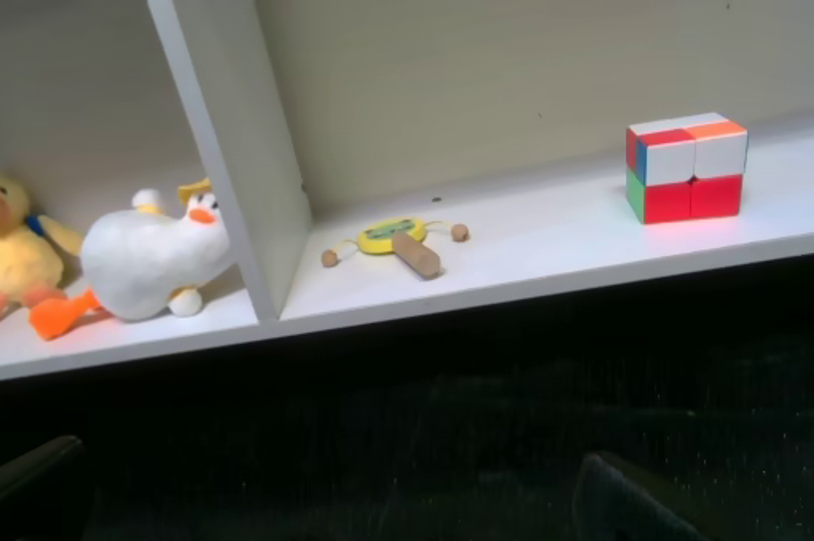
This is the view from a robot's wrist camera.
Measured along the approach axis, the fingertips are short of the block at column 716, row 193 by 9 inches.
In the end effector's own frame, reaching the colour cube takes a move of 8 inches right, 0 inches up and 9 inches forward.
The remaining forward travel before the fingers are even with the wooden rattle drum is 11 inches.
In the left-right direction, the block at column 716, row 193 is displaced from the claw by 9 inches right.
